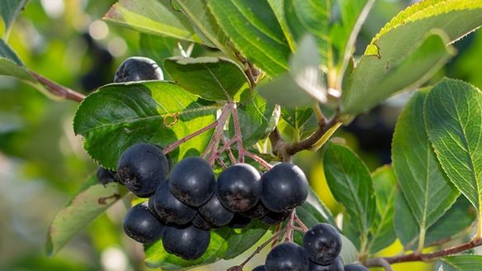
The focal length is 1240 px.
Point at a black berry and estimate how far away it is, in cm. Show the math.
Location: (142, 168)
Endpoints: (136, 195), (148, 144)
Apparent size = √((148 − 136)² + (195 − 144)²) = 52 px
True size ≈ 1.0 cm
Depth = focal length × true size ÷ apparent size = 1240 × 1.0 ÷ 52 = 23.8 cm
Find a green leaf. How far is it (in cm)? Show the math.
Location: (420, 167)
Endpoints: (408, 101), (422, 246)
Apparent size = √((422 − 408)² + (246 − 101)²) = 146 px
True size ≈ 3.2 cm
Depth = focal length × true size ÷ apparent size = 1240 × 3.2 ÷ 146 = 27.2 cm
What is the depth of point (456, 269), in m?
0.261
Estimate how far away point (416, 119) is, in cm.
26.9
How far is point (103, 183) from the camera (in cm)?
28.0
